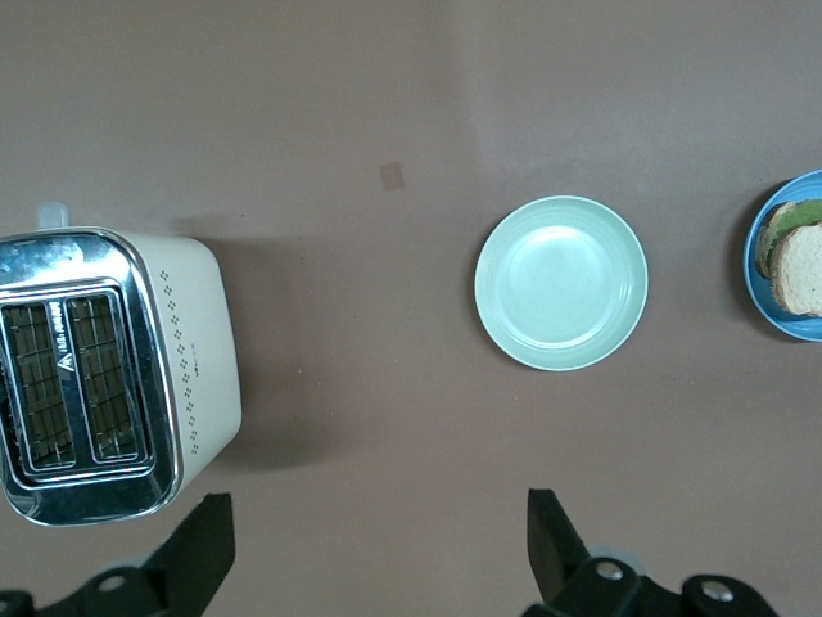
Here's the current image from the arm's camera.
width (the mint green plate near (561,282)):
19.7cm
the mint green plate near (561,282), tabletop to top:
1.7cm
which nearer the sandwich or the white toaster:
the white toaster
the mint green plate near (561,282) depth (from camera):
57.8cm
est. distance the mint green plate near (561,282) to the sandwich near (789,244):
24.0cm
